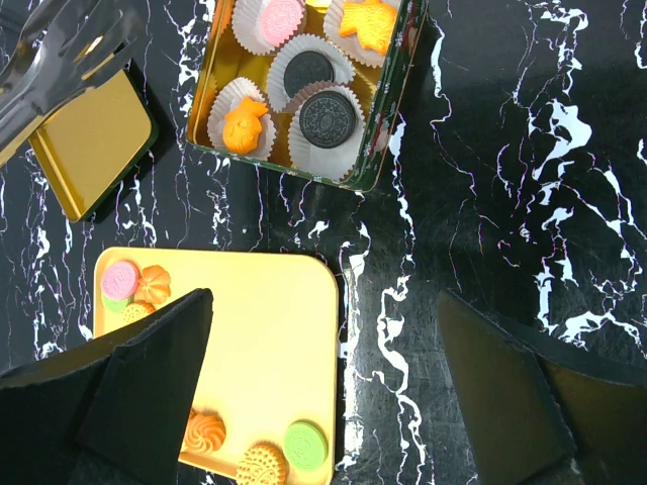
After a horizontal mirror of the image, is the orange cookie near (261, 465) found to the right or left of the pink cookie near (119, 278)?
left

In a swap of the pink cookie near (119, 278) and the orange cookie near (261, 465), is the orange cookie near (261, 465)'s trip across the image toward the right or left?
left

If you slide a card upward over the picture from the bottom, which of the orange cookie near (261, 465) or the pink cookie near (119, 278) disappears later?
the pink cookie

